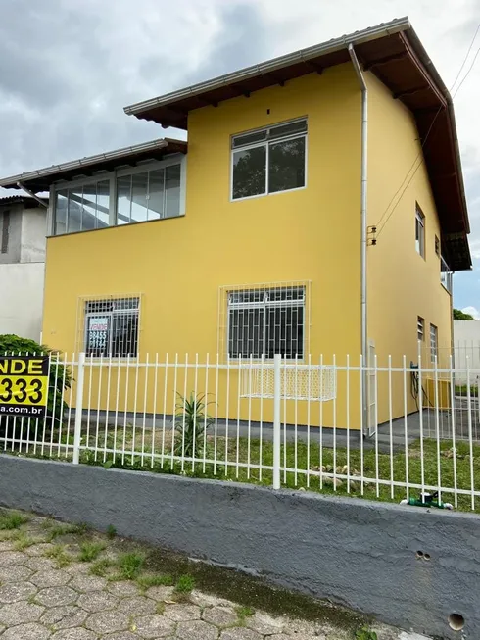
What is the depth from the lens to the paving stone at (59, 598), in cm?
315.2
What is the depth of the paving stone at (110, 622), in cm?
288.3
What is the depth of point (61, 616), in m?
2.922
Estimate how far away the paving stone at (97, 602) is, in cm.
310.4
